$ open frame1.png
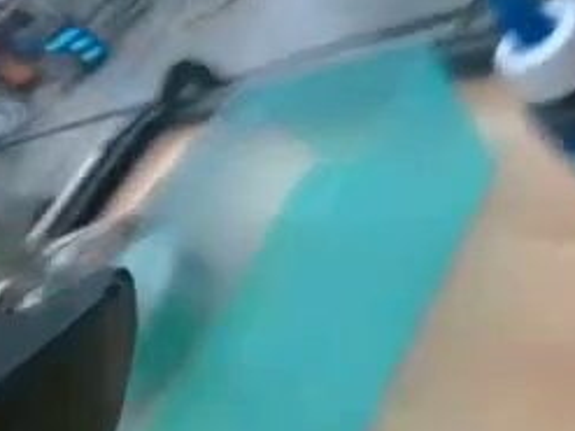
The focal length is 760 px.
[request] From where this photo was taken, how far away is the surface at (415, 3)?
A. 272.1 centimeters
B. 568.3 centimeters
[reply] A.
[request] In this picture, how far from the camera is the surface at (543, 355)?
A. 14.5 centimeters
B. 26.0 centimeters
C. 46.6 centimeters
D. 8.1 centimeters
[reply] B.
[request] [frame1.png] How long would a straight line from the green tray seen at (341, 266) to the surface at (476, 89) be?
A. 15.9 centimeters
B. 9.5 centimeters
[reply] A.
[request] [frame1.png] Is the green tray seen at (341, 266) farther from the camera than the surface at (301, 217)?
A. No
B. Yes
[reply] A.
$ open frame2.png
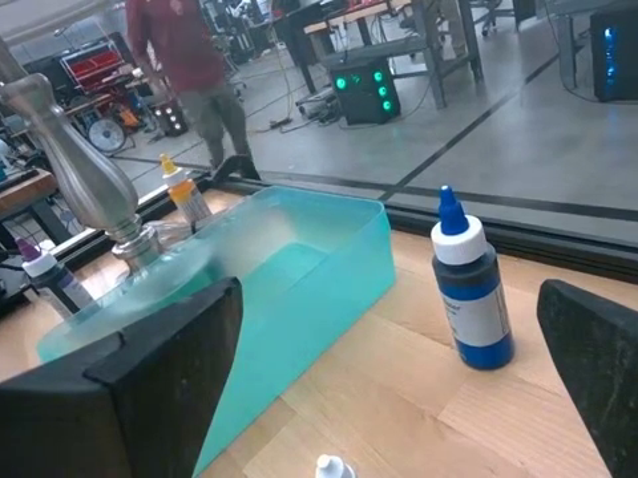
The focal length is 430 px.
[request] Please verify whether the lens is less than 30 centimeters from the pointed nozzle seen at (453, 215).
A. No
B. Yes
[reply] B.
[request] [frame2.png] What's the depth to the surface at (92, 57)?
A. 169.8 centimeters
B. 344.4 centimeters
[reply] B.
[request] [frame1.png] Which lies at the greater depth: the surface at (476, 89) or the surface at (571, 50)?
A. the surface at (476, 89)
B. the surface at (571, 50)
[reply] A.
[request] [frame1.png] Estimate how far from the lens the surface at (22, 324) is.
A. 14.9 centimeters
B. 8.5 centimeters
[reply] B.
